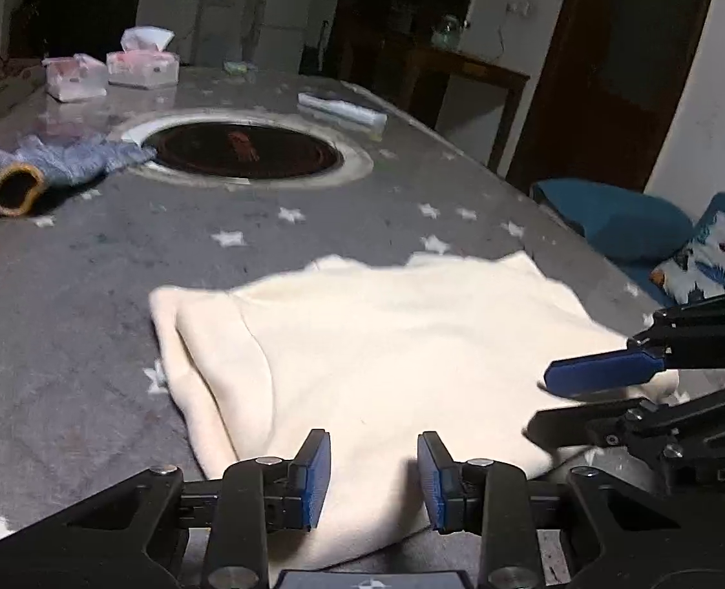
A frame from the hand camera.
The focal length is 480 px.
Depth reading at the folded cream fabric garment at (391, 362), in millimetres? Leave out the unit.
221

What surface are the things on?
They are on a table with a grey covering patterned with white stars.

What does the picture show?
Black gripper jaws with blue pads are in front of a folded cream fabric item on a grey, star-patterned surface.

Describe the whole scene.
A folded cream cloth item lies on a grey table covering with white stars, with black and blue gripper jaws in the foreground. Behind it are a bluish fabric item with a yellow-orange edge, a dark round panel with a pale rim, and two pink and white tissue boxes. Blue cushions, a wooden table and a brown door are in the background.

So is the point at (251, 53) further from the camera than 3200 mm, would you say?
Yes

